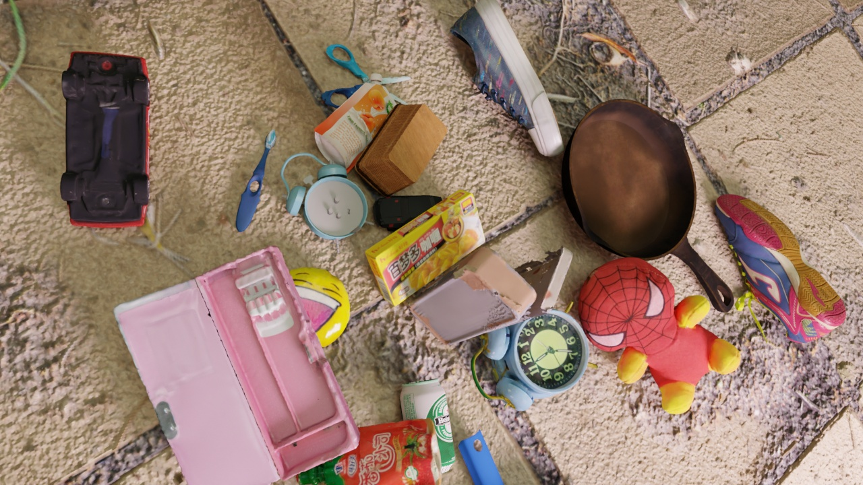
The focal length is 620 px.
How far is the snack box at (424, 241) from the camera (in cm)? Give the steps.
Edges: (375, 281), (478, 213)
Physical span across the line of sight ≈ 14.9 cm
Span in the image = √((478 - 375)² + (281 - 213)²) = 123 px
Distance = focal length · physical span / span in the image = 620 · 14.9 / 123 = 75.1 cm
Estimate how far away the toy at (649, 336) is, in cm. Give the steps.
Edges: (584, 281), (690, 408)
Physical span across the line of sight ≈ 21.3 cm
Span in the image = √((690 - 584)² + (408 - 281)²) = 165 px
Distance = focal length · physical span / span in the image = 620 · 21.3 / 165 = 80.0 cm
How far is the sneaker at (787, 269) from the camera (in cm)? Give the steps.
Edges: (722, 194), (825, 334)
Physical span across the line of sight ≈ 25.8 cm
Span in the image = √((825 - 722)² + (334 - 194)²) = 174 px
Distance = focal length · physical span / span in the image = 620 · 25.8 / 174 = 91.9 cm
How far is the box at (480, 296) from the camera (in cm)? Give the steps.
Edges: (410, 310), (572, 256)
Physical span across the line of sight ≈ 18.5 cm
Span in the image = √((572 - 410)² + (310 - 256)²) = 171 px
Distance = focal length · physical span / span in the image = 620 · 18.5 / 171 = 67.1 cm
